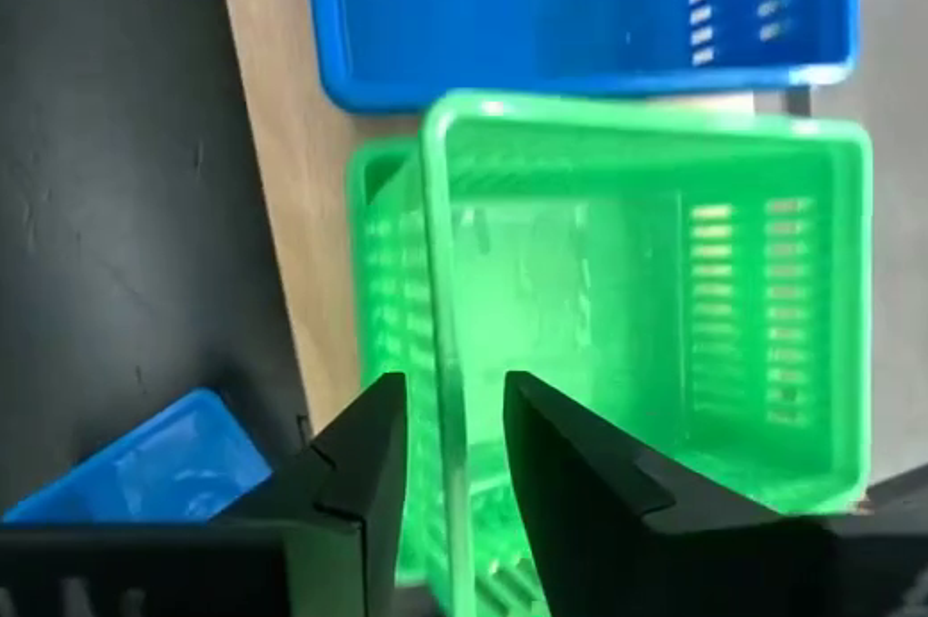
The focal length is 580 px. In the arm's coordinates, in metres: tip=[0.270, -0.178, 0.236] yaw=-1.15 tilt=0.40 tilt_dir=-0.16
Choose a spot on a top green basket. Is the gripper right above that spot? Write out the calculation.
Top green basket: at (630, 327)
Spot straight below the gripper: (470, 409)
Gap right in the picture ≈ 0.091 m
Gap up in the picture ≈ 0.010 m
Picture right, in the arm's axes = (cos(yaw), sin(yaw)) = (cos(-1.15), sin(-1.15)) = (0.408, -0.913)
Picture up, in the arm's axes = (-sin(yaw), cos(yaw)) = (0.913, 0.408)
Move = gap right × picture right + gap up × picture up = 0.091 × (0.408, -0.913) + 0.010 × (0.913, 0.408) = (0.046, -0.079) m
Target = tip + move = (0.270, -0.178) + (0.046, -0.079) = (0.316, -0.257) m
Distance to move = √(0.046² + (-0.079)²) = 0.091 m
Lined up (within 0.02 m)? 0.091 ≥ 0.02, so no
